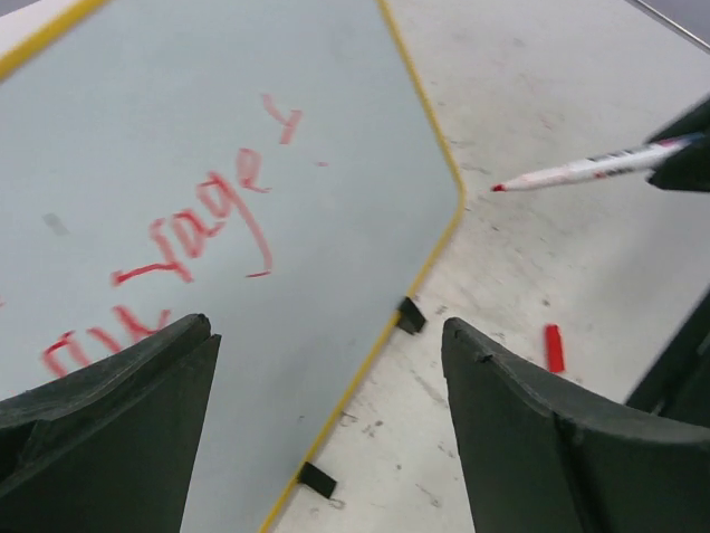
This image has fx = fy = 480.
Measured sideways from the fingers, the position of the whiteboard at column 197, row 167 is 0.070 meters left.
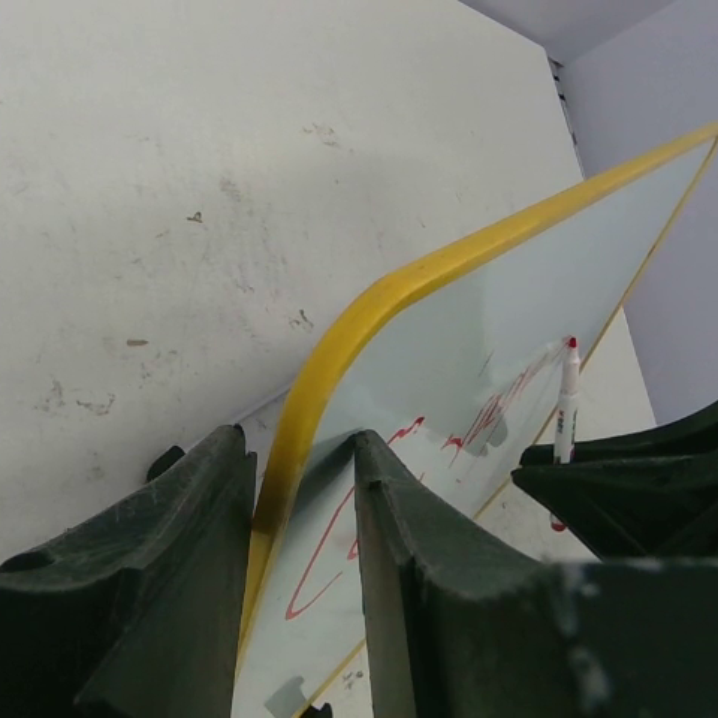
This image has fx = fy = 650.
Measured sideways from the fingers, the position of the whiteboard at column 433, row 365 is 0.033 meters right.
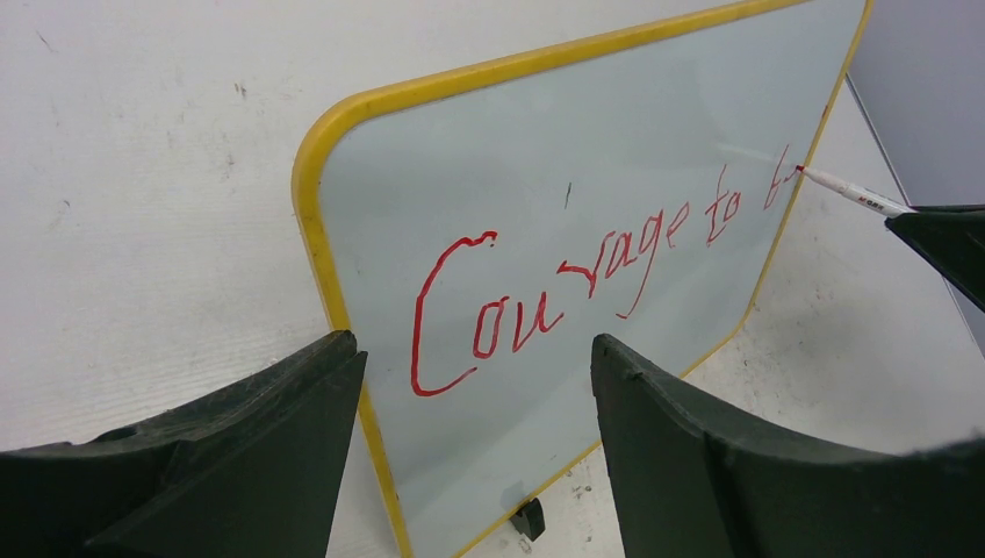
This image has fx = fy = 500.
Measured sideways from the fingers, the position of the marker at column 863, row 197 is 0.249 meters right.
